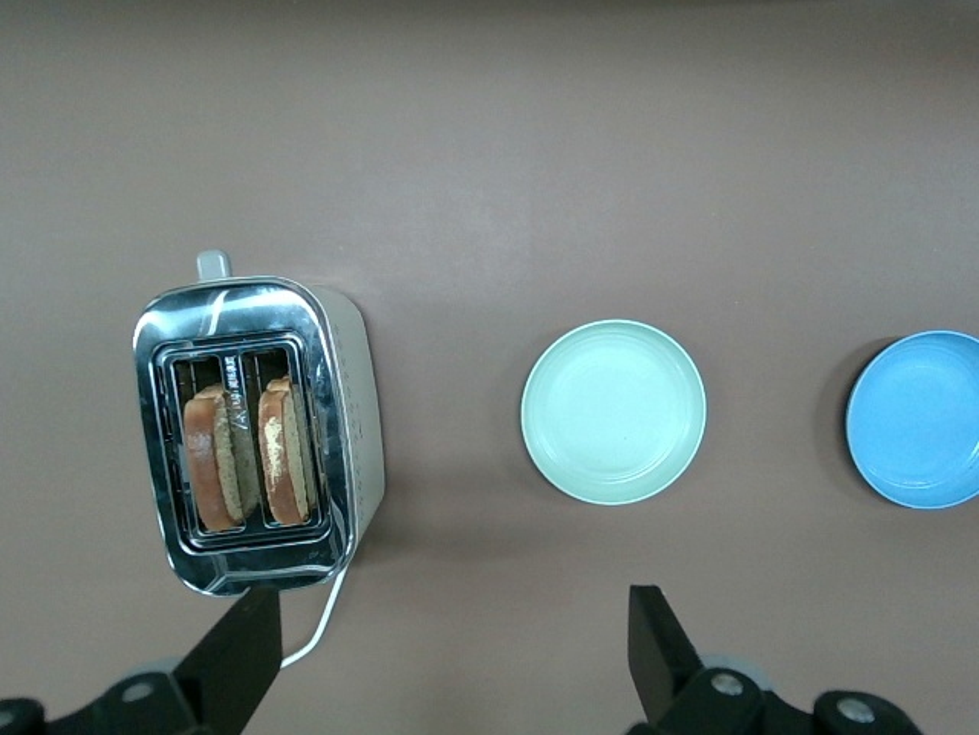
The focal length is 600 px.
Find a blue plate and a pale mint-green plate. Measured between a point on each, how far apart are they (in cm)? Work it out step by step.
Blue plate: pixel (912, 414), depth ≈ 65.6 cm
Pale mint-green plate: pixel (614, 409), depth ≈ 64.3 cm
Offset in the image plane ≈ 33.7 cm
Depth offset = 65.6 - 64.3 = 1.3 cm
Distance = √(offset in the image plane² + depth offset²) = √(33.7² + 1.3²) = 33.7 cm
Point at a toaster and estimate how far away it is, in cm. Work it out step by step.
Pixel: (230, 333)
Edges: (242, 277), (283, 589)
Apparent size = √((283 - 242)² + (589 - 277)²) = 315 px
Physical size ≈ 24.5 cm
Distance = focal length × physical size / apparent size = 600 × 24.5 / 315 = 46.7 cm
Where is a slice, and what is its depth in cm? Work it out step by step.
Pixel: (211, 470)
Edges: (200, 392), (223, 530)
Apparent size = √((223 - 200)² + (530 - 392)²) = 140 px
Physical size ≈ 10.1 cm
Distance = focal length × physical size / apparent size = 600 × 10.1 / 140 = 43.3 cm
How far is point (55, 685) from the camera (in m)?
0.649
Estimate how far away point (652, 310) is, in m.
0.641
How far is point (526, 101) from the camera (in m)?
0.617
